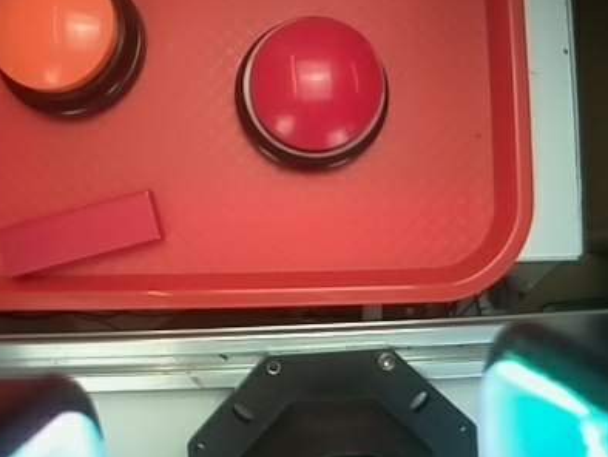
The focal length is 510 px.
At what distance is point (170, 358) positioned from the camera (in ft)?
0.915

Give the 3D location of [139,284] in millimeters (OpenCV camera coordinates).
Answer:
(-92, 32, 283)

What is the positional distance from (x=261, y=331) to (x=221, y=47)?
0.164 meters

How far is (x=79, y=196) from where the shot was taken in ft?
0.939

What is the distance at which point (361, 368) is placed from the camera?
0.270 metres

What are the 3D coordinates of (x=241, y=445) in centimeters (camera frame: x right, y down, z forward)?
(-3.3, 11.4, 26.6)

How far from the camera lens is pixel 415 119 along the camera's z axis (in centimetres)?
29.4

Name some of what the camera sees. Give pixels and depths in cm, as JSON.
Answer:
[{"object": "block", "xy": [77, 233], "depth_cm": 27.8}]

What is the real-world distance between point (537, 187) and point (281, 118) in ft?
0.512

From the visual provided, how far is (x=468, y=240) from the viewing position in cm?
29.4

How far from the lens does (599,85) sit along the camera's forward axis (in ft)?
0.941

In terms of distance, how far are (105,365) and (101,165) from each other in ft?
0.367

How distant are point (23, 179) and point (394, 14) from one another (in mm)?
236

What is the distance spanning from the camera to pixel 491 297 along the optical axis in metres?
0.297

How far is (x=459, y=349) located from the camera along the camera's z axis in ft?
0.930
